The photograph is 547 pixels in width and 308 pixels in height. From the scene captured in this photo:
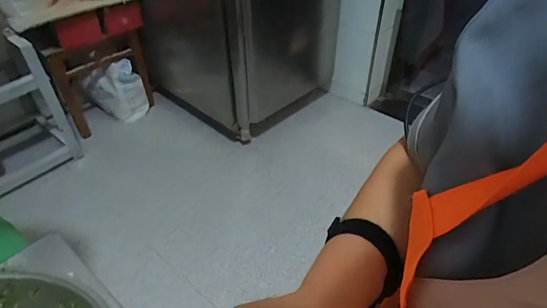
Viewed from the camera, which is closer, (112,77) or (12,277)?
(12,277)

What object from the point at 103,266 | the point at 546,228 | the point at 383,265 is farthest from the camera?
the point at 103,266

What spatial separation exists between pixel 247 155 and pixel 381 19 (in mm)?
757

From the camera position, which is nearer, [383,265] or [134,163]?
[383,265]

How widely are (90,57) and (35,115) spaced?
1.045ft

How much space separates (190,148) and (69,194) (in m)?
0.494

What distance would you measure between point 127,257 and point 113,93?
2.476 ft

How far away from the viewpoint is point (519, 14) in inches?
8.59

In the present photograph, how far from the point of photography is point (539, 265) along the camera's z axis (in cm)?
16.8

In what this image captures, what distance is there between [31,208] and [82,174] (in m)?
0.221

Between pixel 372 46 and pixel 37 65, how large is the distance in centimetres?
128.6

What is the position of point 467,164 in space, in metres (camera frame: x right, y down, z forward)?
(0.122, 0.007, 0.236)

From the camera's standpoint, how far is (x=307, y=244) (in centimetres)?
117.8

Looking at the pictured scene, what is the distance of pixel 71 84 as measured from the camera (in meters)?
1.461

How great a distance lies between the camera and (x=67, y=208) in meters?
1.373

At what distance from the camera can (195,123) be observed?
5.400 ft

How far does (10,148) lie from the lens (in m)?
1.545

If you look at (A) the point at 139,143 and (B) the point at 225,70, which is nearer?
(B) the point at 225,70

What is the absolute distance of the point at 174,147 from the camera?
1.625 metres

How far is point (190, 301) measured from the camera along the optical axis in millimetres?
1067

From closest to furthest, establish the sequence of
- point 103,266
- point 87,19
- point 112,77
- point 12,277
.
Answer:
point 12,277 → point 103,266 → point 87,19 → point 112,77

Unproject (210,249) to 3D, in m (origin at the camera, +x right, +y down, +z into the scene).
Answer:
(-0.212, 0.318, 1.247)

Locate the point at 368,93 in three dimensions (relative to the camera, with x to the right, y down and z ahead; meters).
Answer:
(0.456, -0.288, 1.790)
